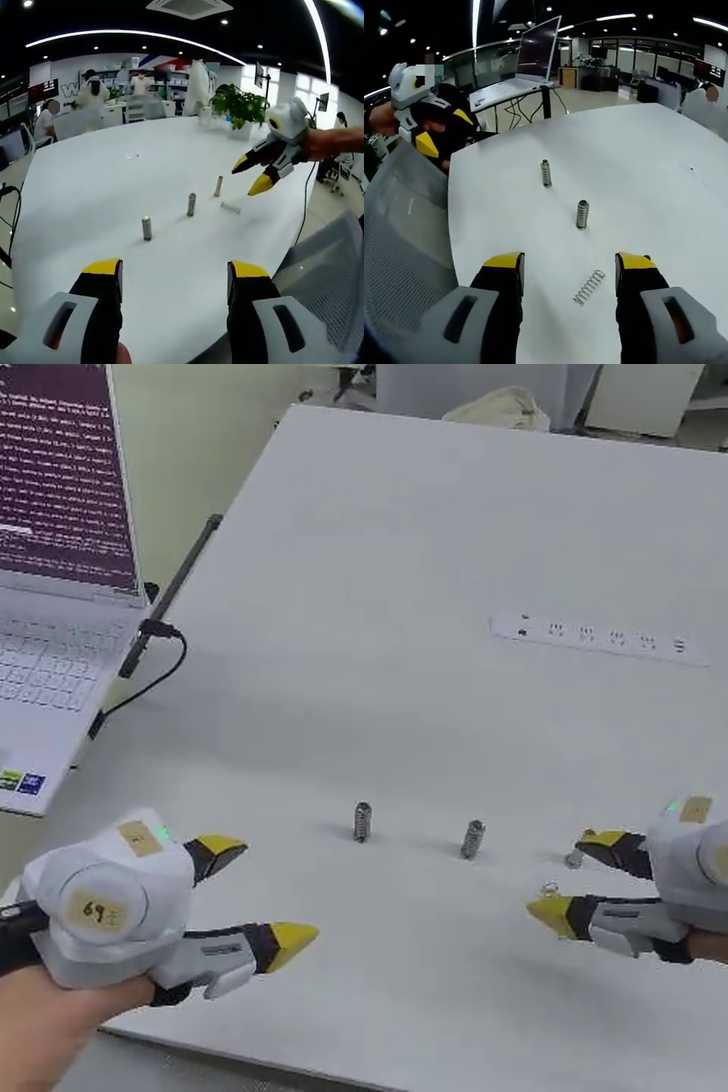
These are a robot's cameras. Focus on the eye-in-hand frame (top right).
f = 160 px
Q: Looking at this photo, is the loose spring at (588, 287) or the spot at pixel (664, 306) farther from where the picture was taken?
A: loose spring at (588, 287)
Q: Need the camera-distance difference: the spot at pixel (465, 78) minus the spot at pixel (606, 173). Use inches. Just the number.
A: 156
Q: From the camera, how far is the spot at pixel (630, 72)? Use inches. Just the number.
A: 155
Q: depth check: the spot at pixel (496, 167) vs the spot at pixel (660, 192), which is farther
A: spot at pixel (496, 167)
Q: Camera distance of the spot at pixel (575, 183)? Use inches. Just the number.
A: 12
